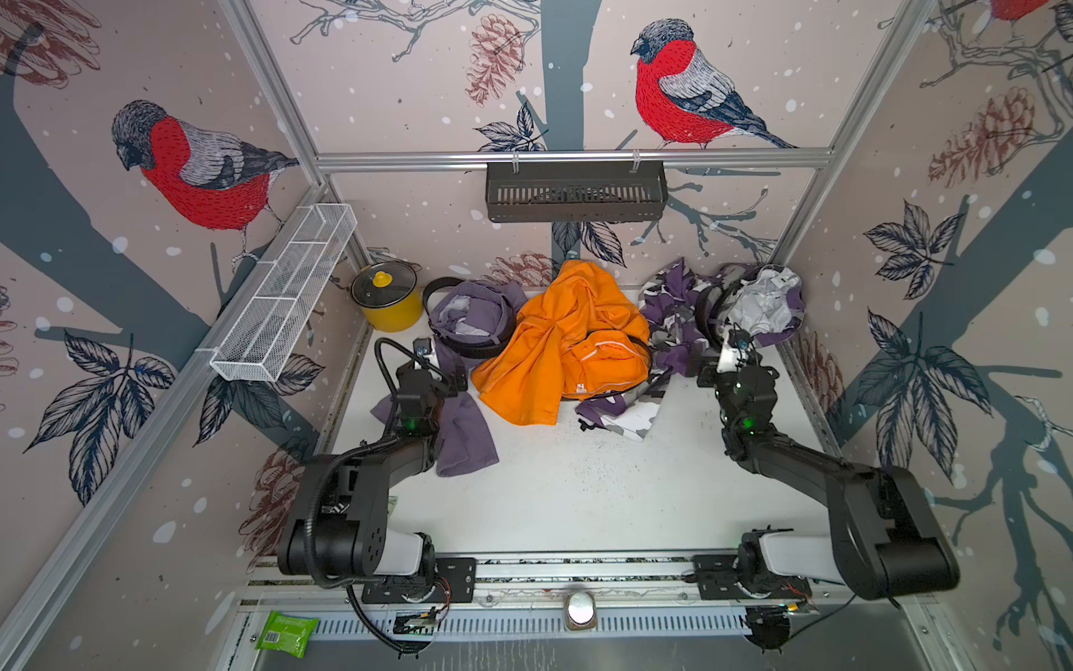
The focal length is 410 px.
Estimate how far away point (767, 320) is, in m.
1.104
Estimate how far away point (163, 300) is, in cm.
61.0
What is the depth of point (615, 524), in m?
0.838
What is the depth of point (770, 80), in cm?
84.8
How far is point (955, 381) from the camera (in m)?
0.653
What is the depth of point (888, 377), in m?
0.790
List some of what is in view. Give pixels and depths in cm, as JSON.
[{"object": "white wire mesh shelf", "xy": [279, 296], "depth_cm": 79.1}, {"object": "green wipes packet", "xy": [283, 633], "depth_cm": 68.6}, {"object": "black hanging basket", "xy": [531, 192], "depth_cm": 108.2}]
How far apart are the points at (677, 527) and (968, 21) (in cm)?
98.5
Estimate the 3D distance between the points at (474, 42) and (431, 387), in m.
0.671
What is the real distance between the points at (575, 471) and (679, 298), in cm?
57.6
